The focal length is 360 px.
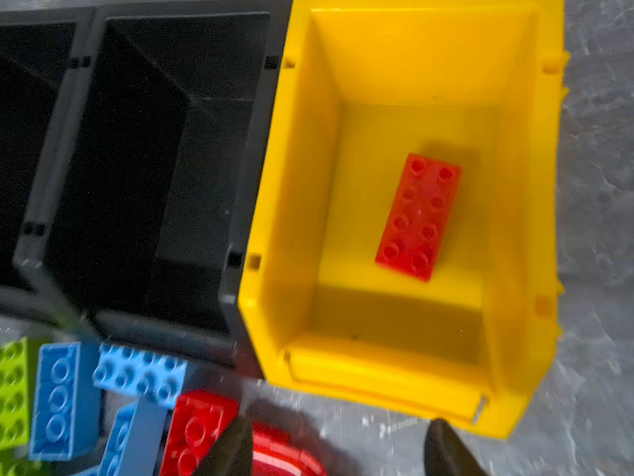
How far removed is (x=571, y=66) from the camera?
0.20 metres

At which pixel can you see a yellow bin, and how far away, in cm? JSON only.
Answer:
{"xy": [426, 1], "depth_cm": 15.1}

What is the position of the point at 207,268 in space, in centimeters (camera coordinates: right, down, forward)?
(-7.3, 1.9, 24.6)

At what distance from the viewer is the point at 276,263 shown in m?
0.16

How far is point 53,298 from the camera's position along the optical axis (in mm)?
202

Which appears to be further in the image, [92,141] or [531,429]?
[92,141]

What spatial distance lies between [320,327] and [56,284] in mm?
142

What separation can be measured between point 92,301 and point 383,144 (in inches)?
7.66

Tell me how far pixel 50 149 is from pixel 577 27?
312 mm

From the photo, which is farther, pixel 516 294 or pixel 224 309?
pixel 224 309

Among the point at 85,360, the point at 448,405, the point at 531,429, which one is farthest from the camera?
the point at 85,360

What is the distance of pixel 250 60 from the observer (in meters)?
0.21

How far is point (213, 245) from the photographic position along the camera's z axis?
24.7 centimetres

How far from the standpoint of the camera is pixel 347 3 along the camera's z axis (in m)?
0.16

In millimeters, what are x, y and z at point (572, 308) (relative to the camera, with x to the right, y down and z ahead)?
(139, 36, 184)

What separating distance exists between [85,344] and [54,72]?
0.19 metres

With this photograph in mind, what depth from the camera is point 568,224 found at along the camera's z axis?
0.624 ft

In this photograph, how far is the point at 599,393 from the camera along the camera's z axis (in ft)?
0.57
